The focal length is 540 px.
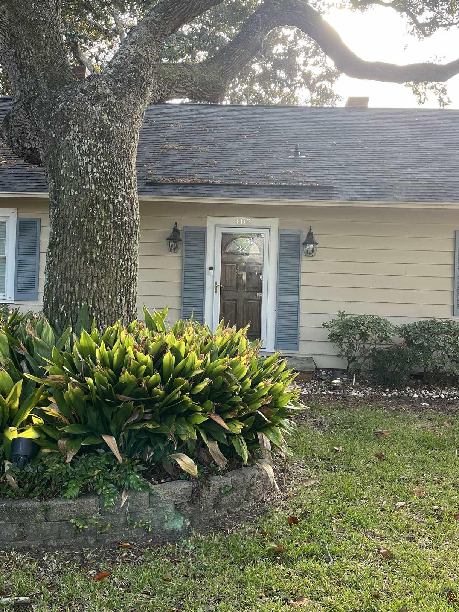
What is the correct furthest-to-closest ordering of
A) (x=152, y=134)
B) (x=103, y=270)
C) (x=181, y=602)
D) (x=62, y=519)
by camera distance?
(x=152, y=134) → (x=103, y=270) → (x=62, y=519) → (x=181, y=602)

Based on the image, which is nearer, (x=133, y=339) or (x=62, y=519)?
(x=62, y=519)

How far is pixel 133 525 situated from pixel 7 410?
995mm

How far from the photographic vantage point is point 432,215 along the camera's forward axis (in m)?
8.24

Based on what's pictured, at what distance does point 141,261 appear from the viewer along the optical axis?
8850mm

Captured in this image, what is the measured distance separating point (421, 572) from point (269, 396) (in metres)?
1.49

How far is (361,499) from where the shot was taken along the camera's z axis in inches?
149

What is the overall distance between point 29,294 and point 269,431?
6204mm

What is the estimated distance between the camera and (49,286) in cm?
471

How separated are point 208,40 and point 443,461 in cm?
1665

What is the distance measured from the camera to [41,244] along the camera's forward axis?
892cm

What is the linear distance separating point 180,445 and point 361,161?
7219mm

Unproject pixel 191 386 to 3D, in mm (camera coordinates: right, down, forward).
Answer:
(-239, 514, 3547)

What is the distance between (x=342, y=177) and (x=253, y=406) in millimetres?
5892

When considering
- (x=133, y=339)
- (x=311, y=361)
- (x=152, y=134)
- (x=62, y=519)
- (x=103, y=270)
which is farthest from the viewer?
(x=152, y=134)

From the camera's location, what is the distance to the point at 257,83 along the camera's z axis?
20.9 metres

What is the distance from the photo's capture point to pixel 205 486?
11.4 feet

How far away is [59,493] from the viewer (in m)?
3.28

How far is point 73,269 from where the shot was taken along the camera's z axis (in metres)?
4.62

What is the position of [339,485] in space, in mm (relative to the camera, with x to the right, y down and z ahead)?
(801, 1301, 4026)

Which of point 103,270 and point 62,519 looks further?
point 103,270

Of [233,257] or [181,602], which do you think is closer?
[181,602]

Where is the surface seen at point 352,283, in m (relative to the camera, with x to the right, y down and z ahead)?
(1.95, -0.37, 8.48)
